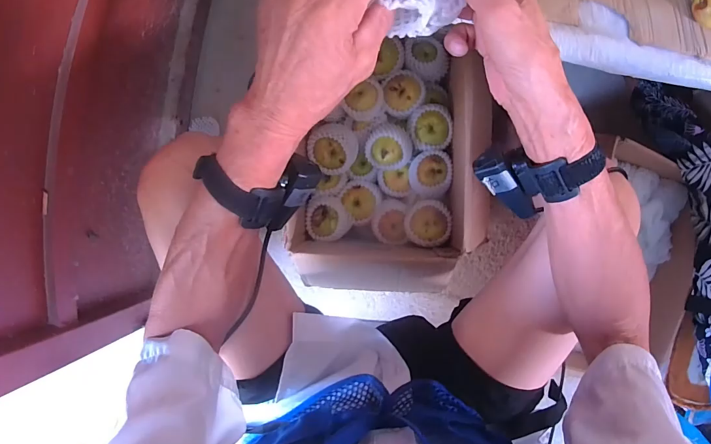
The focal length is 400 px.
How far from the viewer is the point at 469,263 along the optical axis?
0.81 metres

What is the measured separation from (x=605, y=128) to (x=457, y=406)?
59.8 centimetres

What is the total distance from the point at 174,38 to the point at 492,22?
781 millimetres

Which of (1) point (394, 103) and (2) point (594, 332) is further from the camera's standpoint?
(1) point (394, 103)

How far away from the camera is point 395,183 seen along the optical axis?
714 millimetres

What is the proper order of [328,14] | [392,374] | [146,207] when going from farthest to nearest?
[392,374], [146,207], [328,14]

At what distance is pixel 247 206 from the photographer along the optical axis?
0.970ft

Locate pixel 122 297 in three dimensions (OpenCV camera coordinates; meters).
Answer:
(-0.429, 0.151, 0.646)

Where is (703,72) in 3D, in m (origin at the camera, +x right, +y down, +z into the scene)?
(0.477, -0.188, 0.365)

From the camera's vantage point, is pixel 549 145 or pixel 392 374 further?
pixel 392 374

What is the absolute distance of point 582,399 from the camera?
27.9 cm

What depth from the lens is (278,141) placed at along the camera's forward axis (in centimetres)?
27.5

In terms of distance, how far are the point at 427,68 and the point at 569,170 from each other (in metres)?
0.45

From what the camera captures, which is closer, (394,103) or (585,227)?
(585,227)

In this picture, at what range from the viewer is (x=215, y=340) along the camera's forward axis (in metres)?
0.35

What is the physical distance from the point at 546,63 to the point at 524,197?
0.406ft

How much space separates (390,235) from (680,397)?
2.313 feet

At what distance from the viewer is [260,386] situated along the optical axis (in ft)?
1.44

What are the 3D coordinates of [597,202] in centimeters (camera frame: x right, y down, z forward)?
(18.7, -1.0, 27.1)

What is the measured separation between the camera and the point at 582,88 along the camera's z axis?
738mm

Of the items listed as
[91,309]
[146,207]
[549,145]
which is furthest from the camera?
[91,309]

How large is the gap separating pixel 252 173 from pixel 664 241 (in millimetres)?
773

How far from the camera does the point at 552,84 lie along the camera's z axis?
9.26 inches
